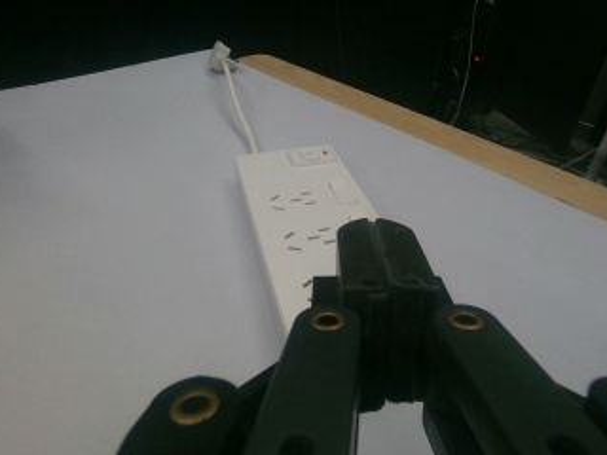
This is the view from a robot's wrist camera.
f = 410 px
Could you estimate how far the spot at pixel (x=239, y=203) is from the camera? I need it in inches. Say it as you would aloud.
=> Thirteen inches
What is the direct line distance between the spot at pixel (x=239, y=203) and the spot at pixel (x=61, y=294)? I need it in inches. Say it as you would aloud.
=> Five inches
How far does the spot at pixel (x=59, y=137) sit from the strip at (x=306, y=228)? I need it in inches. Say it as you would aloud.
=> Twelve inches
